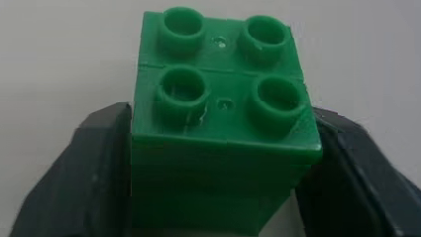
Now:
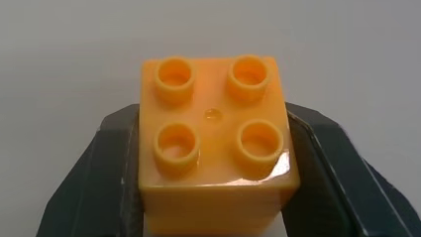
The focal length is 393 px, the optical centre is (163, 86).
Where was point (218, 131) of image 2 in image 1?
moved
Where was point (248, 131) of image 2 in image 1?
moved
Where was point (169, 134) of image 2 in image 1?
moved
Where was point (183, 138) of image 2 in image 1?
moved
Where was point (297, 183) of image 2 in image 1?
on the gripper
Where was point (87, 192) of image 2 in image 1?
on the gripper
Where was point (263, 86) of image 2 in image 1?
moved
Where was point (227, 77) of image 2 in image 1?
moved
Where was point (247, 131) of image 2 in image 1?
moved
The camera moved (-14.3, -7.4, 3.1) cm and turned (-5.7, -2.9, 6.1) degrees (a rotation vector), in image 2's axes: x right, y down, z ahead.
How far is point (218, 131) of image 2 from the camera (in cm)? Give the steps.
In image 1: it moved, so can't triangulate
Estimated depth ≈ 7.9 cm
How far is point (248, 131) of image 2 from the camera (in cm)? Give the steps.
In image 1: it moved, so can't triangulate
Estimated depth ≈ 7.6 cm
